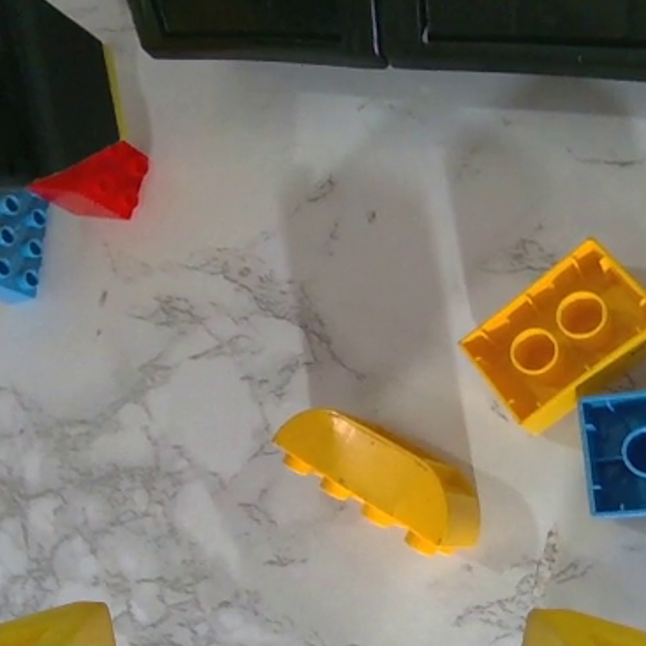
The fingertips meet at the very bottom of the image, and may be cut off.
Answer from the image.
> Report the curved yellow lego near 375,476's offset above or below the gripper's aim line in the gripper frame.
Down: 37 millimeters
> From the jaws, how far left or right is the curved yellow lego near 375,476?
Right: 16 millimeters
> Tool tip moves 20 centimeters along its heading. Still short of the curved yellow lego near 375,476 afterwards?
No
